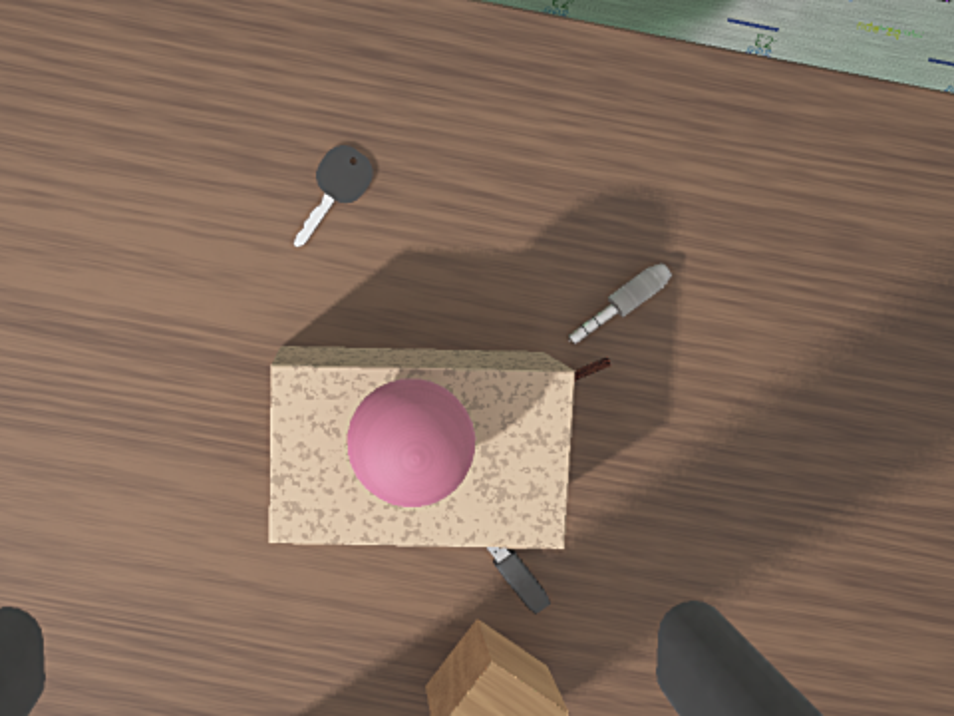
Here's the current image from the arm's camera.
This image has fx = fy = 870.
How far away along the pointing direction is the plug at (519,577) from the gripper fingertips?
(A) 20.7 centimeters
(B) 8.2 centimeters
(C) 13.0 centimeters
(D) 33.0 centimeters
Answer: D
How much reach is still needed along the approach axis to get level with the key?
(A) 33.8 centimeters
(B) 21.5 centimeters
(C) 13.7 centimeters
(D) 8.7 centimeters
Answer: A
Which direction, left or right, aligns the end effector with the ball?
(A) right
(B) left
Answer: A
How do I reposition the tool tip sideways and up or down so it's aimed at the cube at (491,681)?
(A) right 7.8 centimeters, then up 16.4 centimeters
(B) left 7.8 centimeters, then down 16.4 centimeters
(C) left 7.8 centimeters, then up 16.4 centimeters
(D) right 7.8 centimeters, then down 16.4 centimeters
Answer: D
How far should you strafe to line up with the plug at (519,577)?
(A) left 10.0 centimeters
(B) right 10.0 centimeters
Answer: B
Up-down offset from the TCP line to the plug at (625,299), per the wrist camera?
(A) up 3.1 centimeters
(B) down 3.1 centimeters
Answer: A
